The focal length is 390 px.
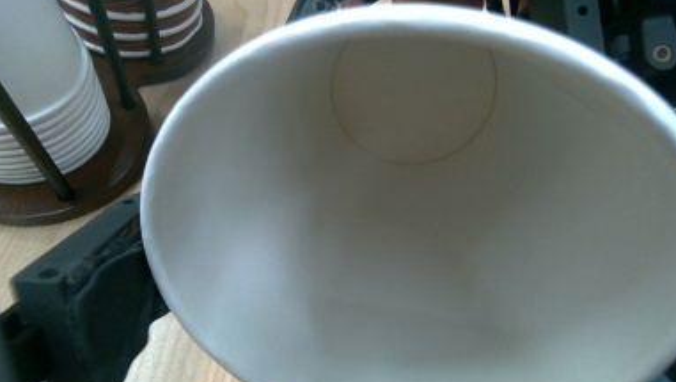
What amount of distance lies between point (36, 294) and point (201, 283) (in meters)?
0.03

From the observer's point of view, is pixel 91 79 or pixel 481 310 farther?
pixel 91 79

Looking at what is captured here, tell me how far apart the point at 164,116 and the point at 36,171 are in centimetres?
7.8

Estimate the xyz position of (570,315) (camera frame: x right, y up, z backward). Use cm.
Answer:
(4.2, -2.2, -6.9)

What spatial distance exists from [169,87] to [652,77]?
0.25 metres

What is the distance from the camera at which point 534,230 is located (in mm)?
80

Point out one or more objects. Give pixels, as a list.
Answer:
- wire holder (47, 201)

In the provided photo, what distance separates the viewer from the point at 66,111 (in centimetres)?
17.1

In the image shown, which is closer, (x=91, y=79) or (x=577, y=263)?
(x=577, y=263)

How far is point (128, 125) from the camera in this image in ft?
0.72

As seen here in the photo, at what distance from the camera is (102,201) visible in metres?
0.20

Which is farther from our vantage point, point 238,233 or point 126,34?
point 126,34

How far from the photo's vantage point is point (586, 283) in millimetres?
68

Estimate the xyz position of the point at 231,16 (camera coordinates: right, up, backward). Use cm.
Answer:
(-8.3, 13.5, -29.9)

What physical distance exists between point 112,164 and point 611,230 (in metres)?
0.22

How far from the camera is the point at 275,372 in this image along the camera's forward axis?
7.4 centimetres

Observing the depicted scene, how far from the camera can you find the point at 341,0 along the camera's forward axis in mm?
130

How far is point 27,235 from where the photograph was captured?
0.19m
